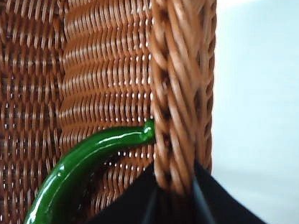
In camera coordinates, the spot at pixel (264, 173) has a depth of 30.3 centimeters.
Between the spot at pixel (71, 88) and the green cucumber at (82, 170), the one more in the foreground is the green cucumber at (82, 170).
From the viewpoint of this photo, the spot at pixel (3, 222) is 23.0 centimeters away.
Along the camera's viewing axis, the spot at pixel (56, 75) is 26.0 centimeters out.
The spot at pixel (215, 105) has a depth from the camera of 37.5 centimeters.
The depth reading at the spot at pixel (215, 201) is 9.4 centimeters.
